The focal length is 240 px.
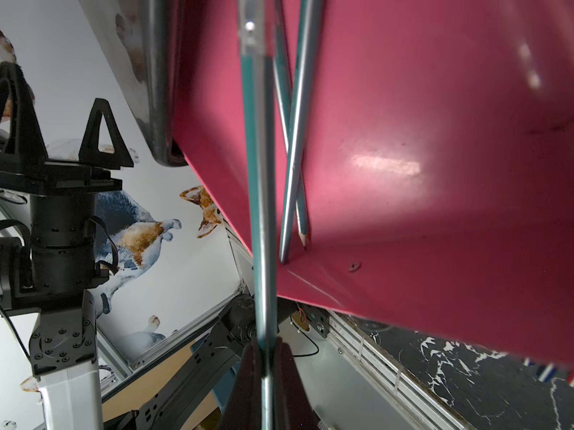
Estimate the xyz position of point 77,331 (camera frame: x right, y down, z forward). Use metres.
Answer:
(-0.239, 0.124, 0.254)

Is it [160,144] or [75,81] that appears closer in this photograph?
[160,144]

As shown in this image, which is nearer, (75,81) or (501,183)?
(501,183)

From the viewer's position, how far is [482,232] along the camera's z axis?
8.5 cm

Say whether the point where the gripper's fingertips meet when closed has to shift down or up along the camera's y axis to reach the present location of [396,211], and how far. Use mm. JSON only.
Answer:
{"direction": "up", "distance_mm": 53}

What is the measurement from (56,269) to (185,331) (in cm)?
57.8

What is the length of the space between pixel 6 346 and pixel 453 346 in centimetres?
80.5

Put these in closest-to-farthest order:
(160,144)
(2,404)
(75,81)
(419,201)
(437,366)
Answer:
(419,201) < (160,144) < (437,366) < (75,81) < (2,404)

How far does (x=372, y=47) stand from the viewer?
0.075m

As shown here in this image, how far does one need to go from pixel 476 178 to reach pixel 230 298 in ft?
2.752

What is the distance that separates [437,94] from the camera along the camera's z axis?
7.1cm

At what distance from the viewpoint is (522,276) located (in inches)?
2.58

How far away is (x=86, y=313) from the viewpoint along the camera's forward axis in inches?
10.46

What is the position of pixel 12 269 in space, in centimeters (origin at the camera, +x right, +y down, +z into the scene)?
(-27.7, 5.1, 22.0)

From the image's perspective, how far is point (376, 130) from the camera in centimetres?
8.9

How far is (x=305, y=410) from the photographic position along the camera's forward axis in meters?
0.062

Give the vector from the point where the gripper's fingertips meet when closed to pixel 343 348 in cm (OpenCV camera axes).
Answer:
(10.7, 17.4, 34.8)

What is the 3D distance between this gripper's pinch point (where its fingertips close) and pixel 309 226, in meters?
0.080

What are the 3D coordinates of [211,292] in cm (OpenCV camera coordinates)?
(-25.1, 23.7, 77.1)

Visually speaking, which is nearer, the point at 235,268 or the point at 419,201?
the point at 419,201

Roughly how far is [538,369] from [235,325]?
1.178 ft

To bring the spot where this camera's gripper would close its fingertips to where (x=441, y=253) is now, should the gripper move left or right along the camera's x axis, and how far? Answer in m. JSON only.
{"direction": "right", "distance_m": 0.060}

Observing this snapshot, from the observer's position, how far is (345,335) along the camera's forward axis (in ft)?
1.381

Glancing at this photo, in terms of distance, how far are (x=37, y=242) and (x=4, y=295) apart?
5.4 cm

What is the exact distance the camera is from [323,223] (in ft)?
0.472

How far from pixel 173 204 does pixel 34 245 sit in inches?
14.78

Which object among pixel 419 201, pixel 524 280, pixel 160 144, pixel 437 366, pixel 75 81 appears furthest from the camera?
pixel 75 81
